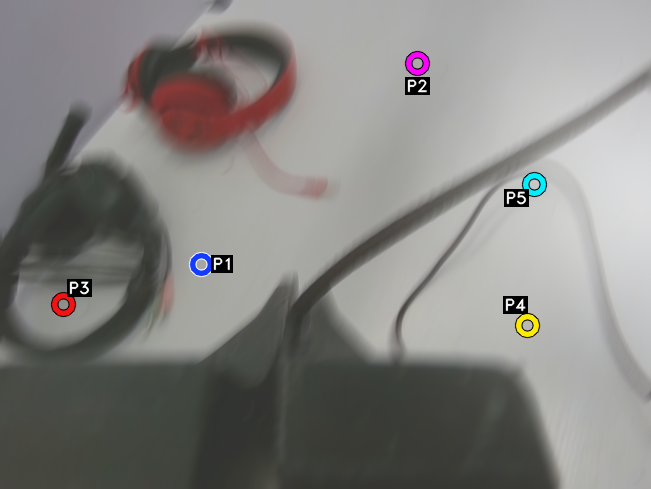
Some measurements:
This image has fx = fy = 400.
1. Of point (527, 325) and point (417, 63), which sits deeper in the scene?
point (417, 63)
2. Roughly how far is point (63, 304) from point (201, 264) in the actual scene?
around 14.8 cm
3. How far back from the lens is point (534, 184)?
around 36.4 cm
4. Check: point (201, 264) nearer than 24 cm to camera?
no
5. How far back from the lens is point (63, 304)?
around 39.8 cm
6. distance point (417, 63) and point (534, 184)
around 20.9 cm
